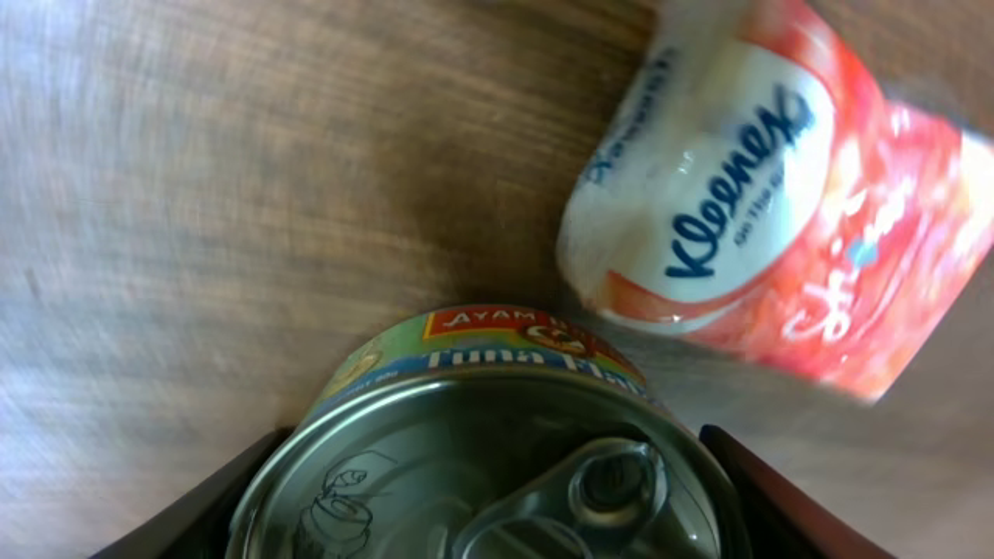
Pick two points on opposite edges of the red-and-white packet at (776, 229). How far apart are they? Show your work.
Physical span ≈ 4.7 cm
Endpoints: (718, 347), (860, 61)
Span in the image = sqrt((860 - 718)^2 + (347 - 61)^2) = 319 px
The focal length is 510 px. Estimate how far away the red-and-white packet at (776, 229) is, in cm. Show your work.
Depth = focal length * physical span / span in the image = 510 * 4.7 / 319 = 7.5 cm
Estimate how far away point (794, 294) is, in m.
0.08
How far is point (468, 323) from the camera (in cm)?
8.5
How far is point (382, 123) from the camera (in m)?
0.09
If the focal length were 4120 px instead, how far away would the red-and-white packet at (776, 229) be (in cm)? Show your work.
Depth = focal length * physical span / span in the image = 4120 * 4.7 / 319 = 60.7 cm
